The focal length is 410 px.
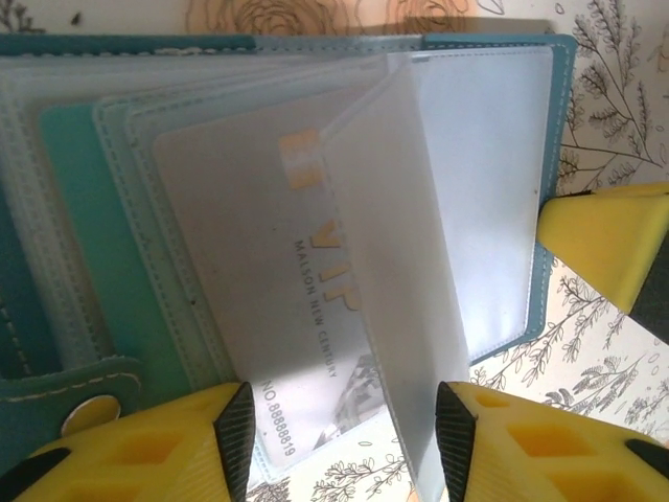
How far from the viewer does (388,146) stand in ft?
0.325

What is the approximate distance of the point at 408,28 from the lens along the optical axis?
103 mm

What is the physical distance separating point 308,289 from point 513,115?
3.24 inches

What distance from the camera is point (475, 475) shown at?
0.071 meters

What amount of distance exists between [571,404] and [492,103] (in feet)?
0.510

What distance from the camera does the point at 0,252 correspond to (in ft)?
0.231

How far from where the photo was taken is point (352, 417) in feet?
0.404

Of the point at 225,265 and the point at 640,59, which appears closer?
the point at 225,265

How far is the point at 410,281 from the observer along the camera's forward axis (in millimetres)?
107

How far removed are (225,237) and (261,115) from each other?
0.088 ft

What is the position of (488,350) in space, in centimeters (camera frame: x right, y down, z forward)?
(5.6, 3.7, 15.2)

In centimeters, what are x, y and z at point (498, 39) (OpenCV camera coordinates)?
(4.5, -6.0, 11.4)

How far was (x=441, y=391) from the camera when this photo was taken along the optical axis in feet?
0.295

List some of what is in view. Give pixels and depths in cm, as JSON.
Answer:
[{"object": "VIP card", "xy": [261, 314], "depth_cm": 9.6}]

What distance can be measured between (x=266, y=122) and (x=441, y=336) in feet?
0.244

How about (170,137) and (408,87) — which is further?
(408,87)

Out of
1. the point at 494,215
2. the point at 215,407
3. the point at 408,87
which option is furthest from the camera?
the point at 494,215

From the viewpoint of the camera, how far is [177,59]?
3.08 inches
